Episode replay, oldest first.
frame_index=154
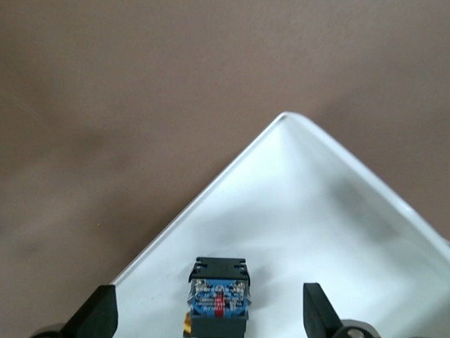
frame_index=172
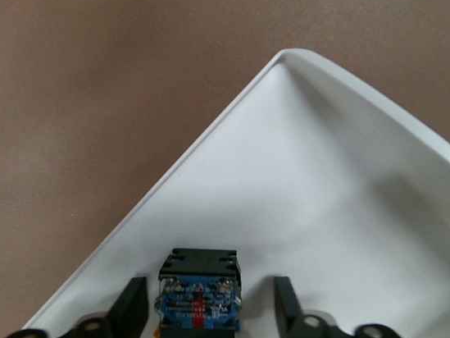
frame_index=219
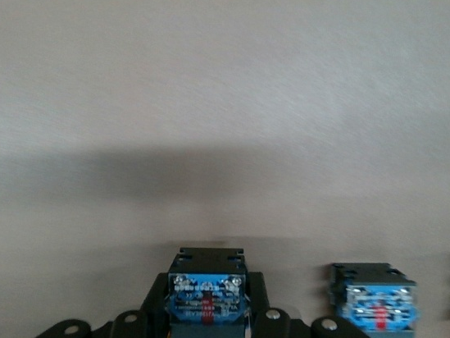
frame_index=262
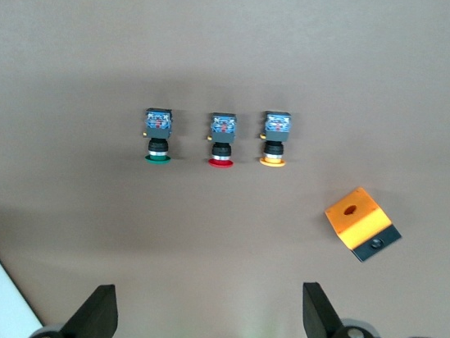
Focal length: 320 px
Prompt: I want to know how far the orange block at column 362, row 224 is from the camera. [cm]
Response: 44.8

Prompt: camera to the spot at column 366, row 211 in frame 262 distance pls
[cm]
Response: 45.4

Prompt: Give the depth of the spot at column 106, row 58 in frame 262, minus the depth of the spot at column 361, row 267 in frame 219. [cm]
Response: 28.0

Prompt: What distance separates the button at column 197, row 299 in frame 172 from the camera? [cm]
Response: 13.2

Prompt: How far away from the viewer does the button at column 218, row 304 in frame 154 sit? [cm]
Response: 17.9

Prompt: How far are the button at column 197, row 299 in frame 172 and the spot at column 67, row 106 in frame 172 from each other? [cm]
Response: 17.4

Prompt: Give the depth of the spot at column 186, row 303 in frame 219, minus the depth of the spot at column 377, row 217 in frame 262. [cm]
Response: -31.1

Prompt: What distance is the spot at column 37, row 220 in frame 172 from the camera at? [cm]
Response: 24.4

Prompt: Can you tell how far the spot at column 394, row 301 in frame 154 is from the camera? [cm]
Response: 22.0

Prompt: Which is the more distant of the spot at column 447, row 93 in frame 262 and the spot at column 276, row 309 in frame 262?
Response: spot at column 276, row 309 in frame 262

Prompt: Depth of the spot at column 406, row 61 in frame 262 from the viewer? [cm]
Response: 43.8

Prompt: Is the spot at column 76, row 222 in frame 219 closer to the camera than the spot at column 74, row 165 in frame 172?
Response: yes

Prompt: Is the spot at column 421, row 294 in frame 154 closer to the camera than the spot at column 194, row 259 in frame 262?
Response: yes

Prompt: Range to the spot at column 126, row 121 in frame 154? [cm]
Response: 27.0

